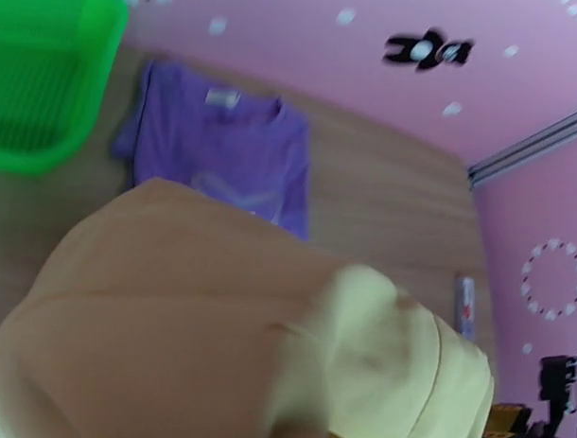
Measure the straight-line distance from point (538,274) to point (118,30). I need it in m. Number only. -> 0.864
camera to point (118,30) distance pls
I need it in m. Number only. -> 0.374
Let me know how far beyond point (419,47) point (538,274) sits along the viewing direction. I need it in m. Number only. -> 0.179
